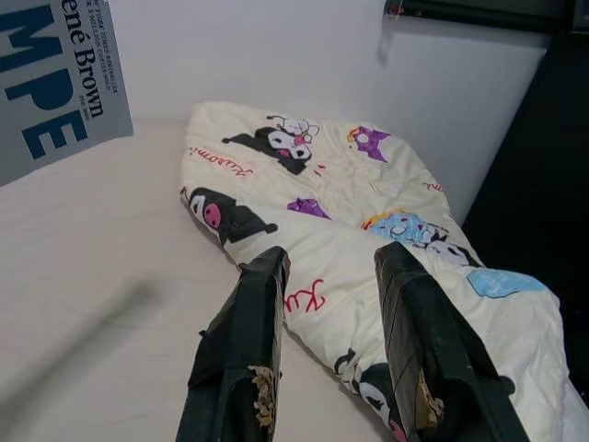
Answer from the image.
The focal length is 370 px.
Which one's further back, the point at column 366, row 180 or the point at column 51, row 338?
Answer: the point at column 366, row 180
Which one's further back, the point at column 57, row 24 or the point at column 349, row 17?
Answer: the point at column 349, row 17
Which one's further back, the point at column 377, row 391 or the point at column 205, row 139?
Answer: the point at column 205, row 139
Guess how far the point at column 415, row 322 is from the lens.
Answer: 2.8 in
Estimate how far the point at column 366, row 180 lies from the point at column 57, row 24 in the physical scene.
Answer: 27.3 in
